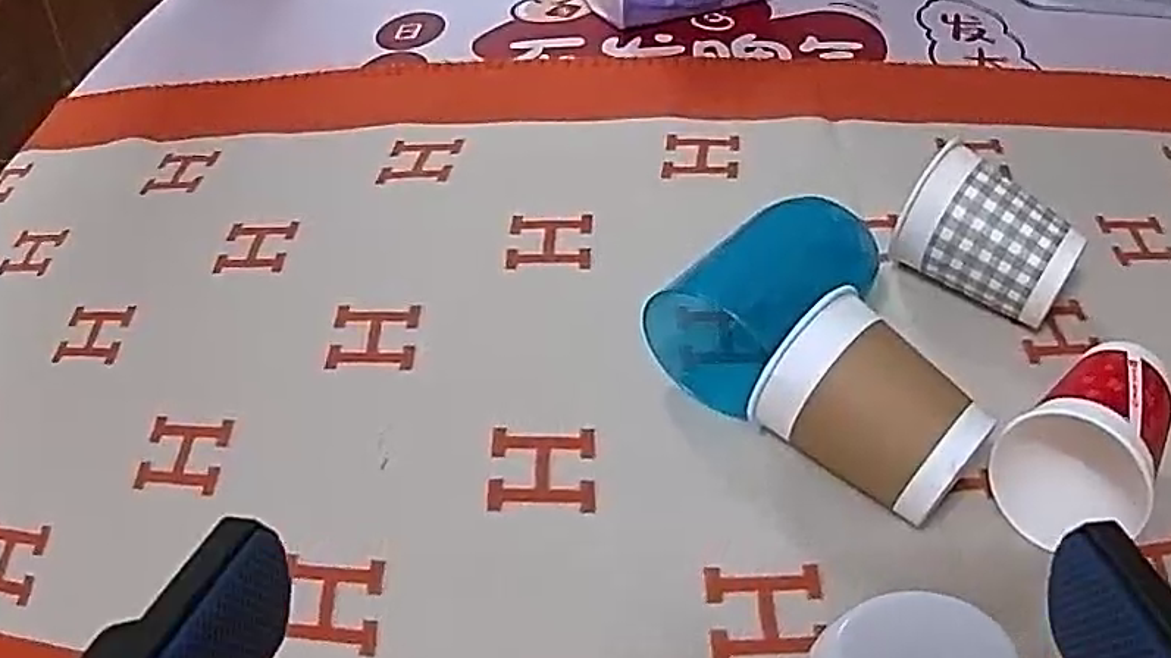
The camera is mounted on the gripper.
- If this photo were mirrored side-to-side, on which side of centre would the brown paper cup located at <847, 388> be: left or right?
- Left.
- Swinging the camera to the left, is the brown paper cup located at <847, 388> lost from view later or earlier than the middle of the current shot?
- Earlier.
